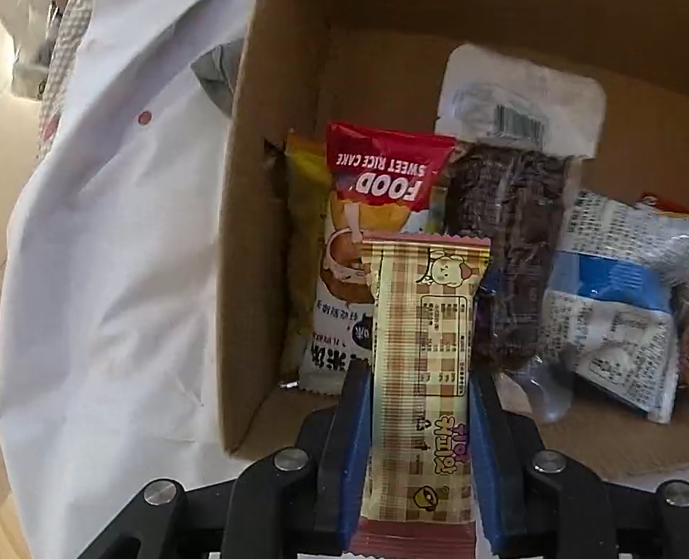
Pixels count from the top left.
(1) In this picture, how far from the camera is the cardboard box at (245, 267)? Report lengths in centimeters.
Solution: 13.4 centimeters
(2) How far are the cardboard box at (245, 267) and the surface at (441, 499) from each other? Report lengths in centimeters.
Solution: 8.8 centimeters
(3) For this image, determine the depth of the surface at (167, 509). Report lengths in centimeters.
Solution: 6.8 centimeters
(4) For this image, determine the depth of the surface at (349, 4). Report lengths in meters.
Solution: 0.175 meters
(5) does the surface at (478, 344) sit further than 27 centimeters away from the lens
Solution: no
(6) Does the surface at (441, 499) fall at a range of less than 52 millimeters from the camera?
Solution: no
